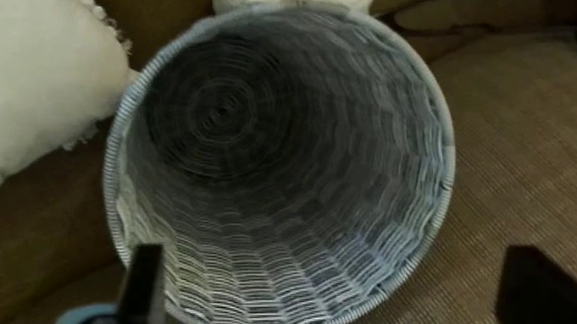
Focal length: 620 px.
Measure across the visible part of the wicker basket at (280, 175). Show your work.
Real size ~ 29.0 cm
Edge pixels: (104, 174), (453, 174)
Apparent size = 453 - 104 = 349 px
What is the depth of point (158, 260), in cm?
14.6
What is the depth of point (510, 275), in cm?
15.6
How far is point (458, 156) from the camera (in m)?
0.636
